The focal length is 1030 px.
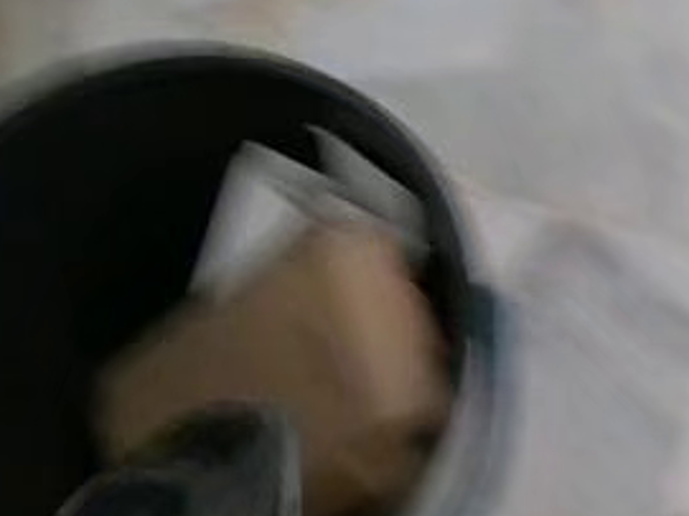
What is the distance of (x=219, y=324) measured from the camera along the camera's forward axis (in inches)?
24.39

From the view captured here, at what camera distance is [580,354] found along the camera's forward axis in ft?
2.496

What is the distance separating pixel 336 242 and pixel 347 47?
373 mm

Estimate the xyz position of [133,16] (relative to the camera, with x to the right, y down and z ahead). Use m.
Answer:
(-0.172, -0.198, 0.917)

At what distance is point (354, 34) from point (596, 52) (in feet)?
0.664

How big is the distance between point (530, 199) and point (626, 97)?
4.89 inches

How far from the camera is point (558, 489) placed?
712mm

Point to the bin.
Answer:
[158,311]

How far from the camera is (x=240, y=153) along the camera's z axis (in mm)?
598

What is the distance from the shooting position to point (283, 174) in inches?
23.42

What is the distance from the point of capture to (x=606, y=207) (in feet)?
2.664

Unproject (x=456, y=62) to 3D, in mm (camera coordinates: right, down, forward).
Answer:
(95, -161, 872)

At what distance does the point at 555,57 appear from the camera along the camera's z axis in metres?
0.866

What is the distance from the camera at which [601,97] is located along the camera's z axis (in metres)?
0.848

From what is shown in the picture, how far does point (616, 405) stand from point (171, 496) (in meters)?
0.706
